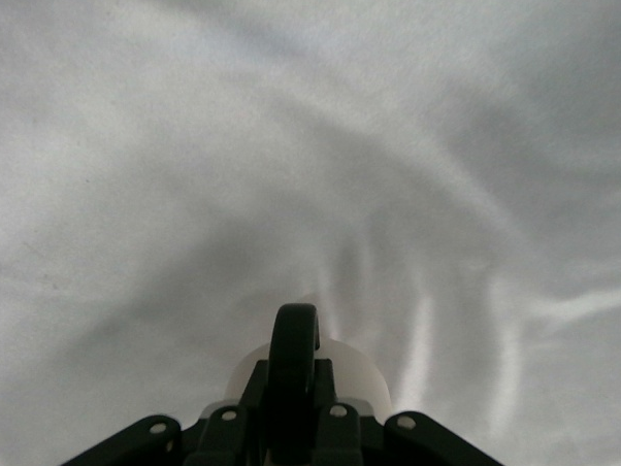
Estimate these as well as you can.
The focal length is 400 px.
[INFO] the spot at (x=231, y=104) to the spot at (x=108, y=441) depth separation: 10.3 cm
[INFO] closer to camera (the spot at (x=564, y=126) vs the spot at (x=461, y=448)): the spot at (x=461, y=448)
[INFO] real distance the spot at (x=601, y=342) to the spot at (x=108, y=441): 27.5 cm
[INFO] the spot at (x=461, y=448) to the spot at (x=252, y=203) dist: 16.4 cm
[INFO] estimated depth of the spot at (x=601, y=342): 24.4 cm
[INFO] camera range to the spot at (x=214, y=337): 26.5 cm
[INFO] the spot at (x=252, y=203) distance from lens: 22.8 cm
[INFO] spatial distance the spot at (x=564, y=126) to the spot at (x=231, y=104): 17.1 cm
